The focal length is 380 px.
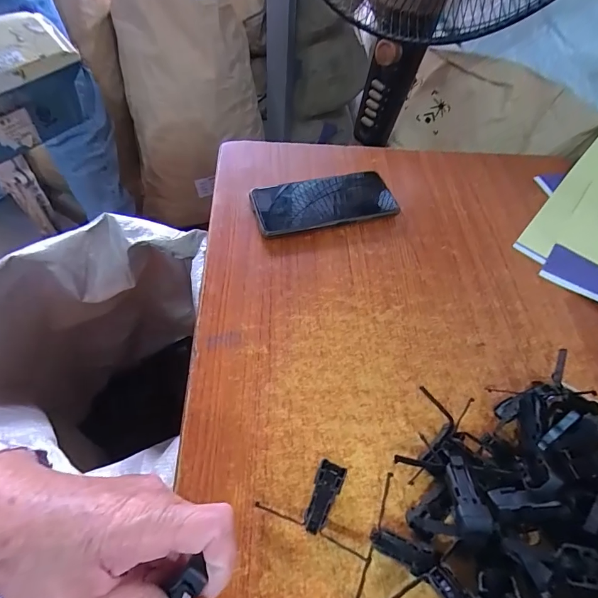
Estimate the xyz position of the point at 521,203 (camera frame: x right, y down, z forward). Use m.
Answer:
(0.286, -0.123, 0.490)

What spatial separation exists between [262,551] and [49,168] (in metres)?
1.223

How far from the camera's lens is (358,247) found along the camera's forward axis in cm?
42.9

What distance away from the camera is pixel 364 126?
2.199ft

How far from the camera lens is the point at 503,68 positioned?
53.3 centimetres

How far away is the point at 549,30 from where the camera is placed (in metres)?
0.505

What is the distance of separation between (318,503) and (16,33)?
637 millimetres

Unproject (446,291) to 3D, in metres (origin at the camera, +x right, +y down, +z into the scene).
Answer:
(0.157, -0.008, 0.404)

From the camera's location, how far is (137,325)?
0.703 meters

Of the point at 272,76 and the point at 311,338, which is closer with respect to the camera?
the point at 311,338

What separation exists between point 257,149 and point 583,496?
0.481 meters

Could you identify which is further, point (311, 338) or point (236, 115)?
point (236, 115)

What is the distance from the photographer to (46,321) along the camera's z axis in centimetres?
54.5

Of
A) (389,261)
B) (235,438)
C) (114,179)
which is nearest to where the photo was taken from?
(235,438)

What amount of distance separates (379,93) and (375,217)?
28.6 cm

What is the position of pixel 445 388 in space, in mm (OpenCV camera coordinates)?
(133, 81, 346)

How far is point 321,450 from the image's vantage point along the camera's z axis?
12.15 inches

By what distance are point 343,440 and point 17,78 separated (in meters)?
0.575

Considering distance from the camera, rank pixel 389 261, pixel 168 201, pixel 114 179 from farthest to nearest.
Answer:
pixel 168 201, pixel 114 179, pixel 389 261

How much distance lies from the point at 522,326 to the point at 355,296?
172 millimetres

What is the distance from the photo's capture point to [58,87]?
0.526 metres

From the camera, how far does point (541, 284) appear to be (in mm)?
421

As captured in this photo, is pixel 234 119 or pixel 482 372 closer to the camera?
pixel 482 372
